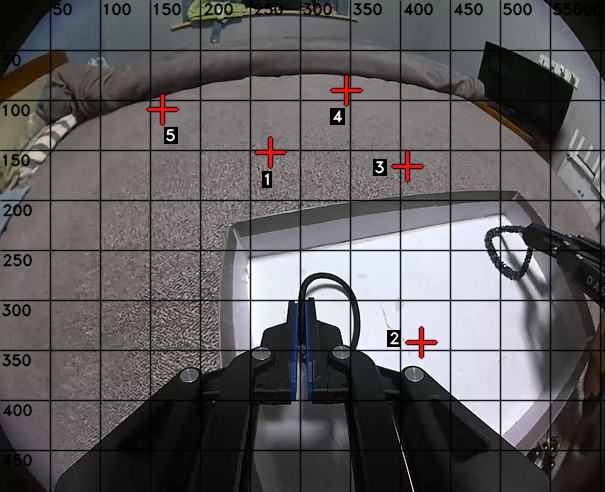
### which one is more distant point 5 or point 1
Point 5, I'd say.

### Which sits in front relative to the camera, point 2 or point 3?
Point 2 sits closer.

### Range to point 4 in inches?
Around 17 inches.

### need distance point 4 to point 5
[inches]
Around 17 inches, point to point.

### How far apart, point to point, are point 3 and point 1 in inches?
~6 inches

